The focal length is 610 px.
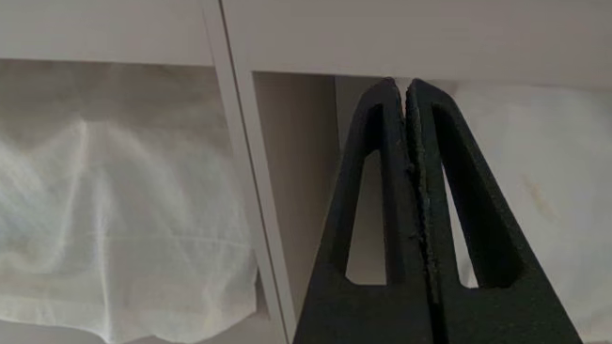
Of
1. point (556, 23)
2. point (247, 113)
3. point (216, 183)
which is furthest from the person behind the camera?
point (216, 183)

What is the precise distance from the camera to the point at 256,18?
478mm

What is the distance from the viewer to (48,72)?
32.24 inches

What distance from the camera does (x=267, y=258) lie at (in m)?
0.703

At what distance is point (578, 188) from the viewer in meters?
0.647

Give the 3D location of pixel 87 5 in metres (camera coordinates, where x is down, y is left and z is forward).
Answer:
(-0.135, 0.175, 0.500)

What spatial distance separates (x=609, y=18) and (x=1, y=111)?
0.722 meters

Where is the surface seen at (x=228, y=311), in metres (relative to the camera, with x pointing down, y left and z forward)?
(0.175, 0.095, 0.794)

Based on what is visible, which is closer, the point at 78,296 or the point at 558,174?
the point at 558,174

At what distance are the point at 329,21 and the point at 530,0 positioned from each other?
148mm

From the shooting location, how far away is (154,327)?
2.693 feet

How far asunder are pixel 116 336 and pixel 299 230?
0.286m

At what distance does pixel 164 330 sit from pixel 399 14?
1.806 feet

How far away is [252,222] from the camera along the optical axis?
66.4 cm

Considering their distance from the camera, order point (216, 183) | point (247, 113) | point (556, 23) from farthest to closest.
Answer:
point (216, 183), point (247, 113), point (556, 23)

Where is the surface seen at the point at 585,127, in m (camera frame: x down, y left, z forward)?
(-0.046, -0.288, 0.608)

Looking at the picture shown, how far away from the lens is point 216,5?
1.572 feet

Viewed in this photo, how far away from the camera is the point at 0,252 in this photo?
0.890m

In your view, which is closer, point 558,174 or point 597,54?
point 597,54

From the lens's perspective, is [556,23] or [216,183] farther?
[216,183]

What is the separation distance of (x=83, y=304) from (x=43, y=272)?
0.074 metres

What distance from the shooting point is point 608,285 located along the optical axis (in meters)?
0.689

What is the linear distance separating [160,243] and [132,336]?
0.422 feet
